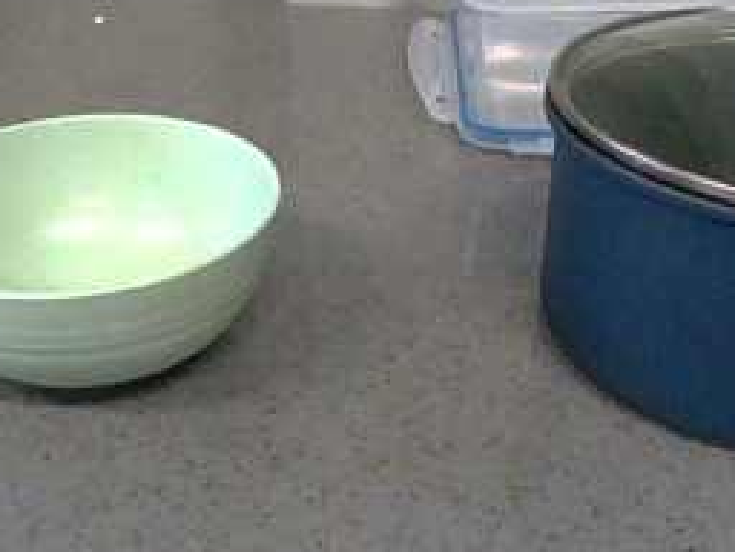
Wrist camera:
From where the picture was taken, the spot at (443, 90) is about 58.6 cm away.
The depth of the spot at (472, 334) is 40.1 cm.
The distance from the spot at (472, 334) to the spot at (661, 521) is 10.4 cm.
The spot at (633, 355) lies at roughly 35.3 cm from the camera.
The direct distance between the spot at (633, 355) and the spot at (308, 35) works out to 38.1 cm.
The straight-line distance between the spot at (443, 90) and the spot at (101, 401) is 28.7 cm.
